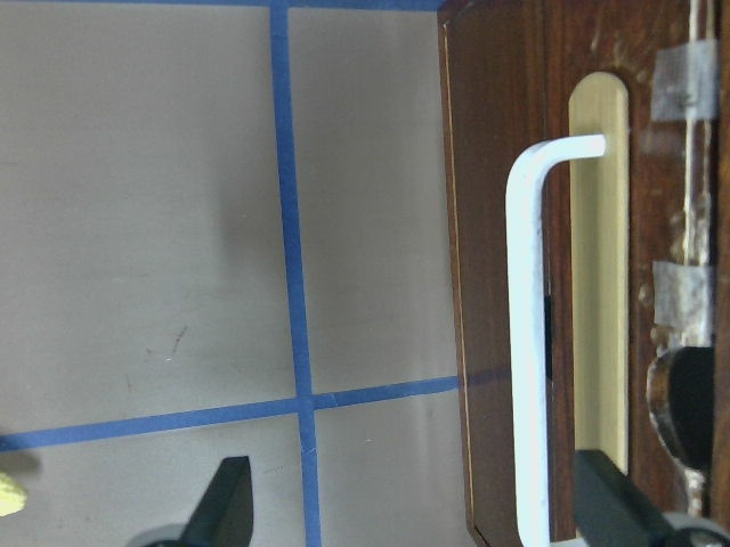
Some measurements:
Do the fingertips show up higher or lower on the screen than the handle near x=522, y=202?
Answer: The fingertips are lower in the camera image.
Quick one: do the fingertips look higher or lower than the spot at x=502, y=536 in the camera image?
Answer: The fingertips are higher in the camera image.
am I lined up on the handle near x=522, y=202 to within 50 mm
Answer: no
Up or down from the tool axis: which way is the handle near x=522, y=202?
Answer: In the gripper's frame, the vertical direction toward the handle near x=522, y=202 is up.
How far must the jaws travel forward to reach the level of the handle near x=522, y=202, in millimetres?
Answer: The remaining forward travel before the fingers are even with the handle near x=522, y=202 is 51 mm.
